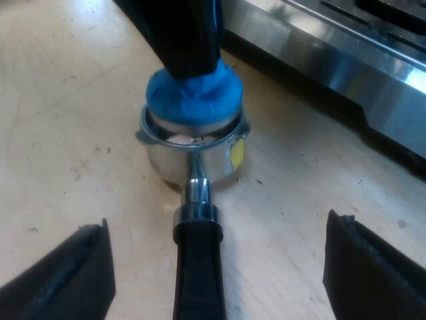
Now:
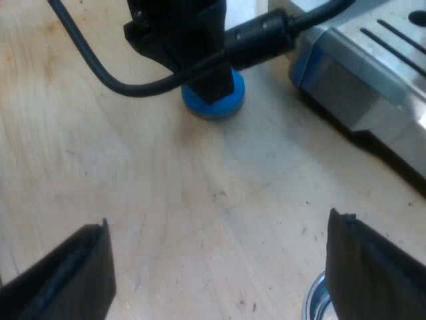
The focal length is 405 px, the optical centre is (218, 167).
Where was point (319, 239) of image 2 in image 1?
hidden
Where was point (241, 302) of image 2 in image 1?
[97, 150]
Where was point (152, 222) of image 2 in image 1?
[5, 107]
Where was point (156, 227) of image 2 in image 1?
[10, 110]
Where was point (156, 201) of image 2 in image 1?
[8, 92]
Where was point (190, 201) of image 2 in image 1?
[42, 87]
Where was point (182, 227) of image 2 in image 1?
[35, 106]
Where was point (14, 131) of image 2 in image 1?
out of view
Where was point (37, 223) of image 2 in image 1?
out of view
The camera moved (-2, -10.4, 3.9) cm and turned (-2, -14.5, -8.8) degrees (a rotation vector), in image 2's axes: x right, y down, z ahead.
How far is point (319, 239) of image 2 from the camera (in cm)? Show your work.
In image 1: hidden, so can't triangulate
Depth by eye ≈ 25.0 cm
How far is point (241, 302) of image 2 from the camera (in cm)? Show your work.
In image 1: (97, 150)
Lens distortion: small
Corrected for the turn = (97, 150) rotated by (2, 14.5, 8.8) degrees = (207, 127)
Disparity in y = 127 - 302 = -175 px
Pixels from centre = 127 - 167 = -40 px
Depth = (focal length · move down - pixels from centre · move ahead) / disparity = (405 · (-10.4) - (-40) · 3.9) / (-175) = (-4212 - (-156)) / (-175) = -4056 / (-175) = 23.2 cm
